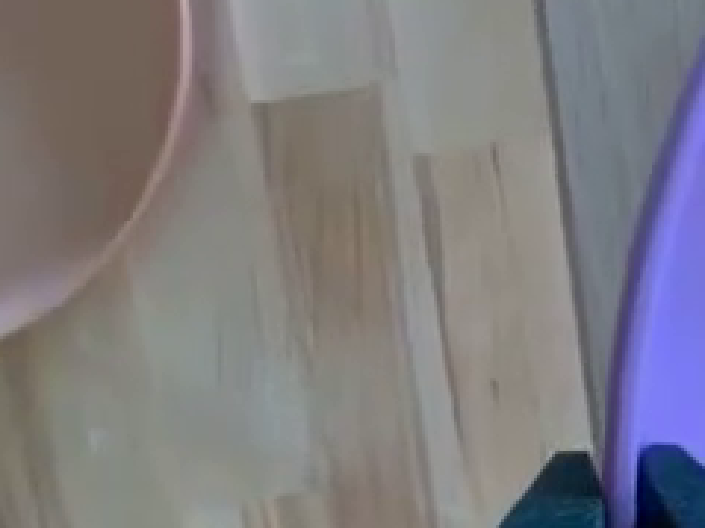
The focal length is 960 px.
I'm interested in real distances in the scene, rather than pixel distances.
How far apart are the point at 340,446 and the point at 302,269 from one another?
0.185 ft

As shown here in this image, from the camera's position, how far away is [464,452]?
29.7 cm

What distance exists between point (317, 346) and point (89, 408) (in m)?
0.07

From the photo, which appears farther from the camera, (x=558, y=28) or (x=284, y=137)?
(x=284, y=137)

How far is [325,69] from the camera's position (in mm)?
286

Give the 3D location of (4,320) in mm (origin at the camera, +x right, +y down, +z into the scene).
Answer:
(-97, 17, 292)

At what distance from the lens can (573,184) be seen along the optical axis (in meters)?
0.14

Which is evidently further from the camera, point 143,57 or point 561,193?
point 143,57

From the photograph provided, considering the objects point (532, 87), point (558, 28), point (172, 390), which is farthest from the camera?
point (172, 390)

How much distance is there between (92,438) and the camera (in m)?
0.31

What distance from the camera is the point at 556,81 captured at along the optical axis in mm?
140

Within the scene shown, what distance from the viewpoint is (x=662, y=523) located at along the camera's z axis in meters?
0.08

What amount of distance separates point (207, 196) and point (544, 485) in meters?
0.22

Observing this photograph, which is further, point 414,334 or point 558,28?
point 414,334

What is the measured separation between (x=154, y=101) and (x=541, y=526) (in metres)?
0.23

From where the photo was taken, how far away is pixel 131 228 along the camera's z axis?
288mm

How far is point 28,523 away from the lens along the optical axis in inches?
12.33

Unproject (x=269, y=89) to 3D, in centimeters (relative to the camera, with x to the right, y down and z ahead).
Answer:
(-2.2, -5.0, 28.8)

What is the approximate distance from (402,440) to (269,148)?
0.10m

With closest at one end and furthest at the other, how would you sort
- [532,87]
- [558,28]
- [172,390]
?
1. [558,28]
2. [532,87]
3. [172,390]

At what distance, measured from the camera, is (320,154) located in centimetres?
28.9

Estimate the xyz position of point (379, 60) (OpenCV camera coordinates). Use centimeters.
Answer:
(0.9, -5.9, 28.4)

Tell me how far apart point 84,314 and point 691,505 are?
246 mm
